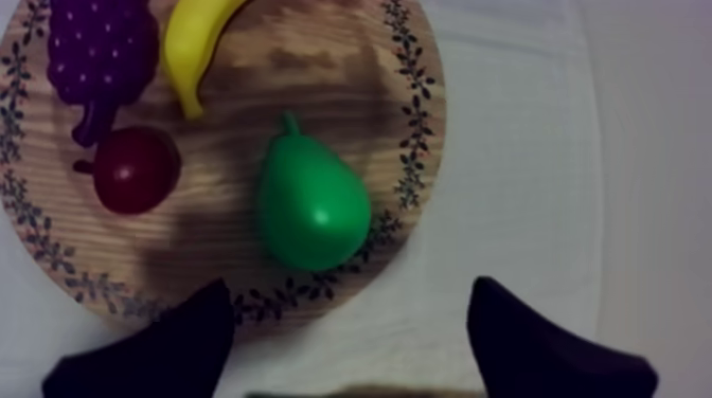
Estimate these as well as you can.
Checking: how far is the board at [419, 127] from my camera right now, in inches? Just the number. 10.6
Depth to the red fruit at [132, 169], please. In inches, please. Just the number. 6.9
Is the surface at [83, 327] nearer the camera than the surface at [651, 165], or is it the reverse? surface at [83, 327]
Is the pear at [310, 206] less than 4 inches away from where the picture was taken? No.
What distance separates the surface at [60, 141] from the camera, in inches? Just the number. 7.5
From the camera's point of view, which is nearer: the surface at [478, 82] or the surface at [327, 237]? surface at [327, 237]
Tell me whether the surface at [565, 250] is closer to the camera than the surface at [281, 284]. No.
